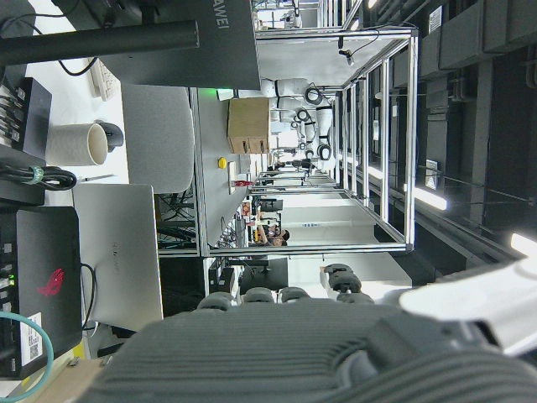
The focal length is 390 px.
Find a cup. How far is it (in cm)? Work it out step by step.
Location: (73, 144)
Edges: (76, 124), (76, 165)
Size in the image = 165 - 124 = 41 px
Actual size ≈ 8.1 cm
Distance = focal length · actual size / size in the image = 390 · 8.1 / 41 = 77.0 cm
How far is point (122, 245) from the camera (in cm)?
86.4
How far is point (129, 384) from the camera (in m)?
0.09
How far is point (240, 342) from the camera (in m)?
0.09
